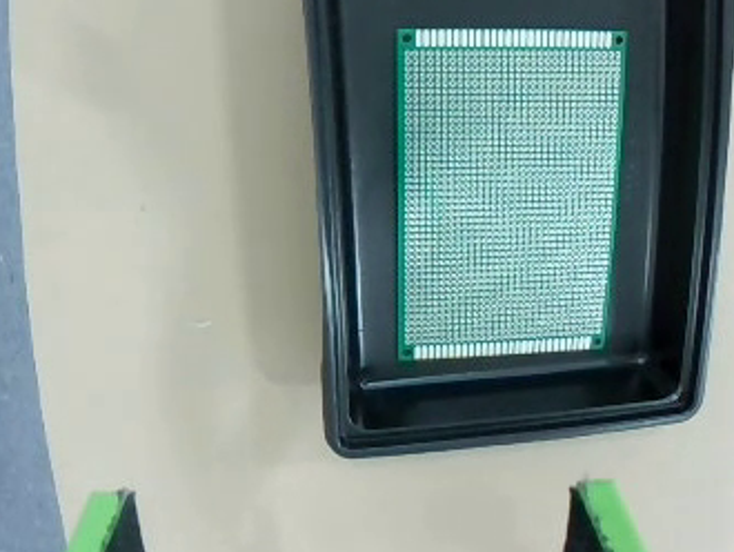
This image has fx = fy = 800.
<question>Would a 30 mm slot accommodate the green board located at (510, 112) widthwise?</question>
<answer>No.</answer>
